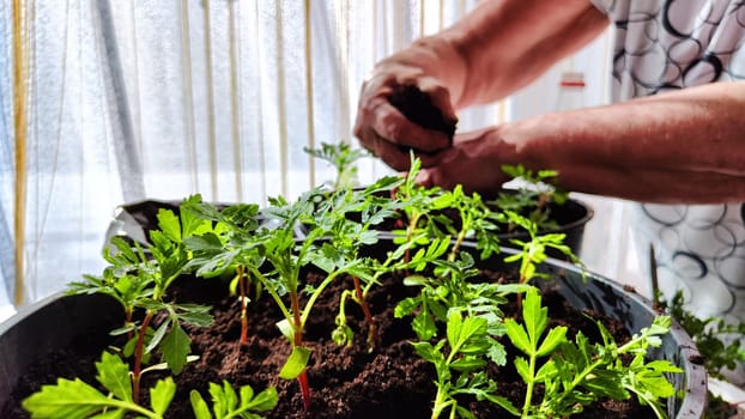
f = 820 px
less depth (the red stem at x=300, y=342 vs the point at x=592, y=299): The red stem at x=300, y=342.
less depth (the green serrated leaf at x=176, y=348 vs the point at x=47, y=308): The green serrated leaf at x=176, y=348.
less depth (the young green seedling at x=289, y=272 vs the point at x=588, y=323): The young green seedling at x=289, y=272.
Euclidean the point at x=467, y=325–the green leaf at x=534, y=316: 0.035 meters.
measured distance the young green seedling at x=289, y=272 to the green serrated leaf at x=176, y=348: 0.068 meters.
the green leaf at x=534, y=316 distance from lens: 0.421 meters.
